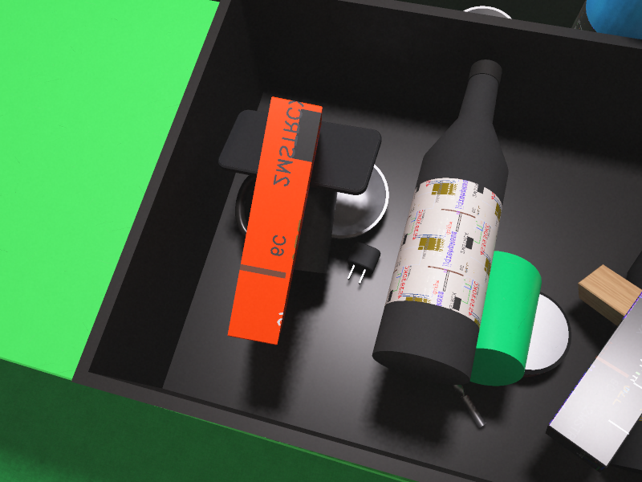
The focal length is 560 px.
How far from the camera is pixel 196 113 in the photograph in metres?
0.513

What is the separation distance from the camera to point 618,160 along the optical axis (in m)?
0.630

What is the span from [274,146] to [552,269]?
346 mm

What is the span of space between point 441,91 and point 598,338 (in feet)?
1.008

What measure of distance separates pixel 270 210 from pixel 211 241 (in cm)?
22.2

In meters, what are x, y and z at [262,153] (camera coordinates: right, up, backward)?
(-0.045, 0.066, -0.424)

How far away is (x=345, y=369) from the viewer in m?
0.576

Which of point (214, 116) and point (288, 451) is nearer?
point (214, 116)

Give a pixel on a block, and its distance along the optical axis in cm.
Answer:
[608, 293], 50.9 cm

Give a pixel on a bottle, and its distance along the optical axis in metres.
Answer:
(448, 245), 0.429 metres

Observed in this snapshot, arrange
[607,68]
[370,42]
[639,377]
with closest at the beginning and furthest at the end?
[639,377], [607,68], [370,42]

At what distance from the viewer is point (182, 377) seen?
586 millimetres

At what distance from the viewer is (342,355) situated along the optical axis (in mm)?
581

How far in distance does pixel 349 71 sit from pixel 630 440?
1.496ft

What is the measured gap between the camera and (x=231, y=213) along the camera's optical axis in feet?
2.110

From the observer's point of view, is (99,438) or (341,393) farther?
(99,438)

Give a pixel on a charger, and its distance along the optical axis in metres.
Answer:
[363,259], 0.588 metres

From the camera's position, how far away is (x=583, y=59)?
20.19 inches

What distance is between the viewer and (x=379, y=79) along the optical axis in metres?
0.622

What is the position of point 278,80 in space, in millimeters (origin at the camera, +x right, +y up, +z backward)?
(-51, 195, -679)
